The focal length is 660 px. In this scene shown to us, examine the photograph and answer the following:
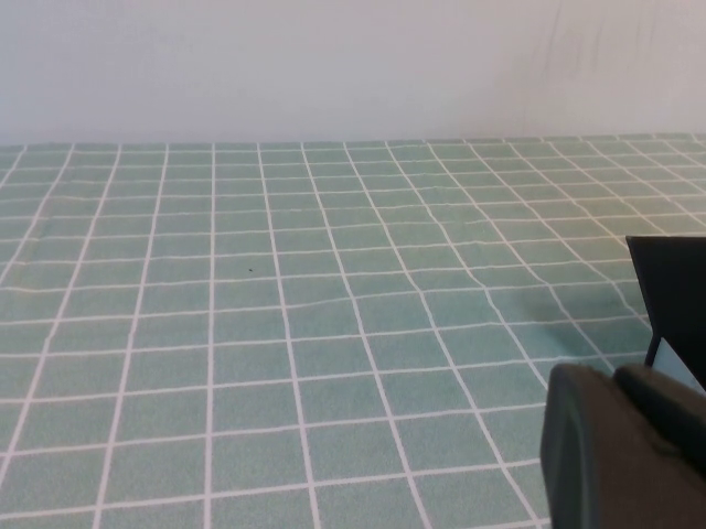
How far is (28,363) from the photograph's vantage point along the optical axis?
38.6cm

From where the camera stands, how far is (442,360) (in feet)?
1.322

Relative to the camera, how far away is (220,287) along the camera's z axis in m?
0.466

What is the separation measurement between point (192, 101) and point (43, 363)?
15.30 inches

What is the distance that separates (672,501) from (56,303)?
435 millimetres

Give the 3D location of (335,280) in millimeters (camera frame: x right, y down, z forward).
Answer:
(-9, 5, 479)

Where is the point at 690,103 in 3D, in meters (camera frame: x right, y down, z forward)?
(0.409, -0.204, 0.806)

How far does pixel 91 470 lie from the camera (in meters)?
0.319

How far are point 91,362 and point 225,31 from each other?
1.326 feet

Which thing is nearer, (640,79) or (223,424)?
(223,424)

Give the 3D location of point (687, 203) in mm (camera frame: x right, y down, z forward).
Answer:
(319, -66, 632)

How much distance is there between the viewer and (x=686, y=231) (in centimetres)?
57.9

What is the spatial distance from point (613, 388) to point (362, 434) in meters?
0.257

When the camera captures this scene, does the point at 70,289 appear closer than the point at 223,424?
No

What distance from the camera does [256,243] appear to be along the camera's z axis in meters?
0.526

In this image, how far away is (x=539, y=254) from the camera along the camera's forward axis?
53.0 centimetres

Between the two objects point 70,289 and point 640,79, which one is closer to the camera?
point 70,289

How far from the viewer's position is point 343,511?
0.995 feet

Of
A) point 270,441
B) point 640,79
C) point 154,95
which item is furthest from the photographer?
point 640,79

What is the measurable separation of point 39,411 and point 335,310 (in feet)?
0.612

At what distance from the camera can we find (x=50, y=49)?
64.9 centimetres

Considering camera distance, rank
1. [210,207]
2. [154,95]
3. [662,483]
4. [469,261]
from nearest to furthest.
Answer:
1. [662,483]
2. [469,261]
3. [210,207]
4. [154,95]

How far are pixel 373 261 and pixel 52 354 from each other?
0.754 ft
